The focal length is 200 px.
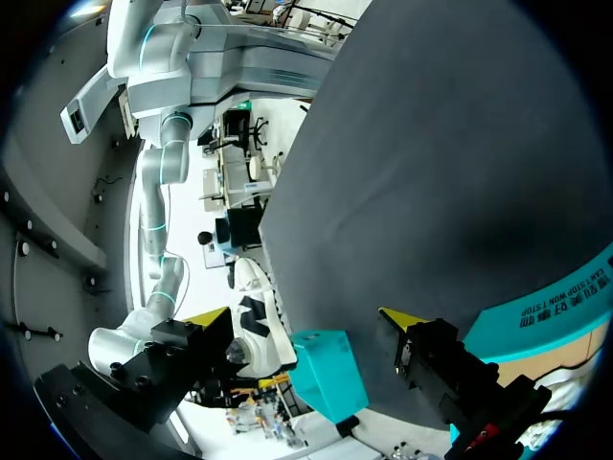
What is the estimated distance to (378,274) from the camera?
42.1cm

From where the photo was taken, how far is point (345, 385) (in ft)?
1.57

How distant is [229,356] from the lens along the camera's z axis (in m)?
0.34

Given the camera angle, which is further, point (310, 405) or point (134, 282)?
point (134, 282)

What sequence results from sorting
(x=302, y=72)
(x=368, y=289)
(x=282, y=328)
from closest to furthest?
(x=282, y=328) < (x=368, y=289) < (x=302, y=72)

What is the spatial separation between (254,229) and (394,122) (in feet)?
7.14

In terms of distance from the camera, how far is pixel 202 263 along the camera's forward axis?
10.061 ft

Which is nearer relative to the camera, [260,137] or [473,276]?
[473,276]

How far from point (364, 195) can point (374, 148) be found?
10.6 centimetres

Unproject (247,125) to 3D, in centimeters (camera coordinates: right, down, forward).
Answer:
(-105.9, -202.7, 323.8)

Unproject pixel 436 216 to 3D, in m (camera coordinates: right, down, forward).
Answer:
(0.214, -0.031, 0.280)

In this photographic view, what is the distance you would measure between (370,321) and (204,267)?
10.467 ft

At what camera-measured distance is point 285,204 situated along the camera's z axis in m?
0.83

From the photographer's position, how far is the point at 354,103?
38.8cm

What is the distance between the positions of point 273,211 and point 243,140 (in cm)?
287.0

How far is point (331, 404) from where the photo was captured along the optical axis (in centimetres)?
43.8

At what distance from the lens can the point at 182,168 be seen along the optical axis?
530mm

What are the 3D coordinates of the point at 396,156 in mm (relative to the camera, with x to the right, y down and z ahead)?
(169, -146, 330)

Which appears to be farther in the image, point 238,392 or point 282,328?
point 238,392

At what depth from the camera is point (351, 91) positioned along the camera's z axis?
386 mm

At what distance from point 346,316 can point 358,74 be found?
64.4cm

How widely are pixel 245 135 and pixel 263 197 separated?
3.946 ft

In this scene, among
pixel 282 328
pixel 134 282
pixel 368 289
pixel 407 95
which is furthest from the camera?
pixel 134 282
